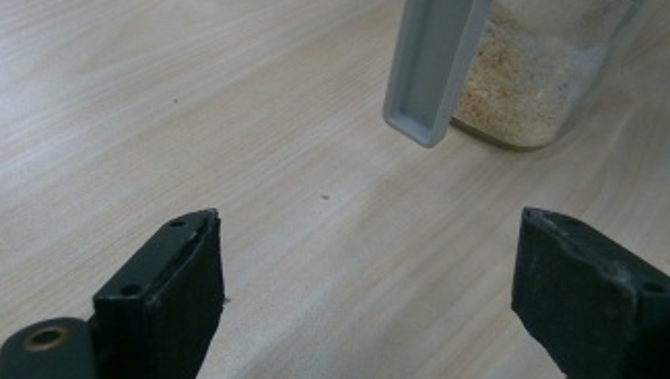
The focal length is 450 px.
**Question:** How much further from the camera does the spot at <304, 31> appear to be than the spot at <376, 345>? Give it in centimeters. Roughly is fine.
**Answer:** 10 centimeters.

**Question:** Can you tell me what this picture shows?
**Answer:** Two black gripper fingers are open above a pale wood-grain surface, with a clear container of tan grainy material and a grey handle-like part near the top.

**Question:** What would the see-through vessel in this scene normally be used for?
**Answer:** Holding or storing dry contents

**Question:** What is the distance between the camera and the jar located at <543, 66>? Give it in centimeters. Roughly is fine.
**Answer:** 15 centimeters.

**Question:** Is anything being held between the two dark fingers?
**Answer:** No, the space between them is empty.

